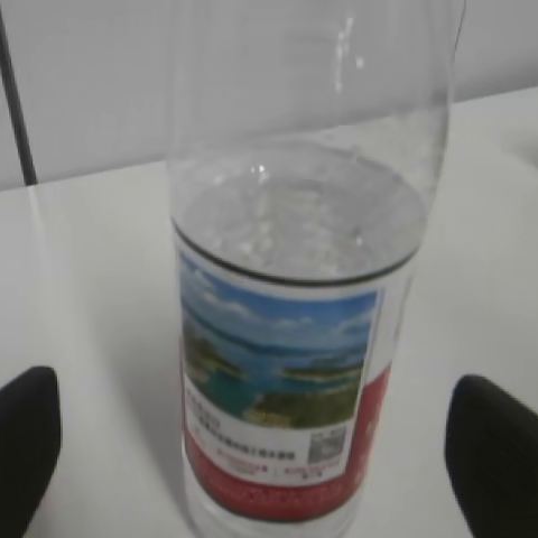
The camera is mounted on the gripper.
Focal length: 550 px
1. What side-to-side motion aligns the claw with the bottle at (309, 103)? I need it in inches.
1.8 inches to the right
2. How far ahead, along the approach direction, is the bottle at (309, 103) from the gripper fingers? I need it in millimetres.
384 millimetres
